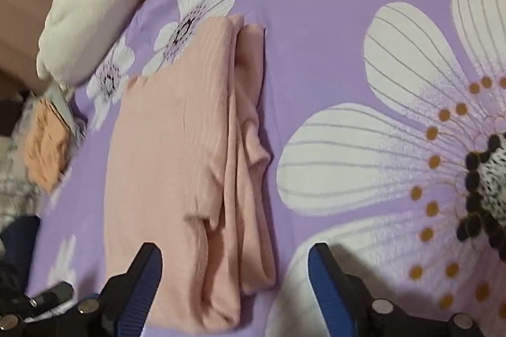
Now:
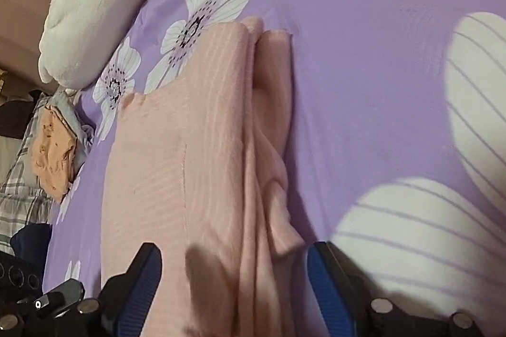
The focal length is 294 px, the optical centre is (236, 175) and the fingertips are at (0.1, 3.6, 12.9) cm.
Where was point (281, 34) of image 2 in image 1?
[257, 27]
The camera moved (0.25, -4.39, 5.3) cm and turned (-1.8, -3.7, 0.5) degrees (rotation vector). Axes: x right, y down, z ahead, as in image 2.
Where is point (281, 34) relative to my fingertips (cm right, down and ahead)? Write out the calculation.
Same point in image 1: (257, 27)
Lens distortion: too large to triangulate
Depth ~ 17.5 cm
Right of the camera ~ 2.9 cm
Down from the camera ~ -9.2 cm
From the fingertips = (right, down, depth) - fingertips = (2.9, -9.2, 17.5) - (0.1, 3.6, 12.9) = (2.8, -12.8, 4.6) cm
Between the fingers? no
